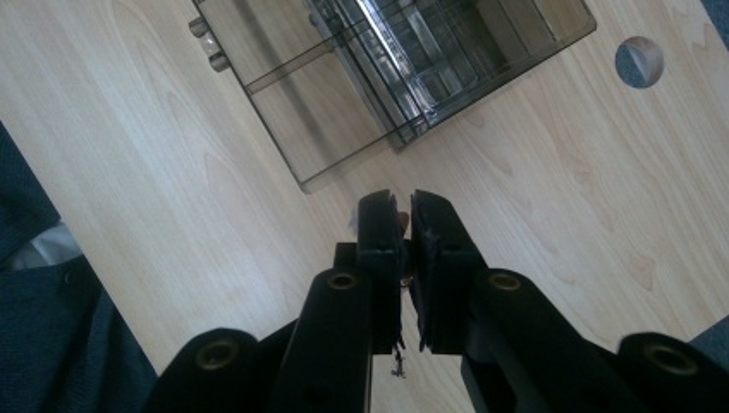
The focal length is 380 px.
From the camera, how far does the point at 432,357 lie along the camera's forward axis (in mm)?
331

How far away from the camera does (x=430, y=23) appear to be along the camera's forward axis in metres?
0.240

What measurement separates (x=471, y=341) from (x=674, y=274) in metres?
0.392

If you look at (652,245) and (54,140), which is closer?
(54,140)

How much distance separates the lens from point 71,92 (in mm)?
304

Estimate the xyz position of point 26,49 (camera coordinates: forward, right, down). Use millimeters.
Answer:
(302, -273, -127)

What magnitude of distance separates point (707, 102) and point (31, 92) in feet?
1.980

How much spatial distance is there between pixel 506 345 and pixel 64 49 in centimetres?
39.3

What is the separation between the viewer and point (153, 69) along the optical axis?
0.310 meters

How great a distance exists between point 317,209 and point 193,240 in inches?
4.18

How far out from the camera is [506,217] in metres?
0.339

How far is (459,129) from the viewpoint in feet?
1.098

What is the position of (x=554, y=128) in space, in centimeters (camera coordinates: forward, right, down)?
(34.3, 17.6, -7.2)

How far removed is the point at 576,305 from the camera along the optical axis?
13.59 inches

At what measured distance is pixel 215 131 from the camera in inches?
12.38

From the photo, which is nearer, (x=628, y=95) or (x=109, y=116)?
(x=109, y=116)

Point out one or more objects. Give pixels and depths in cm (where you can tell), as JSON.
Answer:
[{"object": "box", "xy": [387, 69], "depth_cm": 23.4}, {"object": "chain", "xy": [399, 365]}]
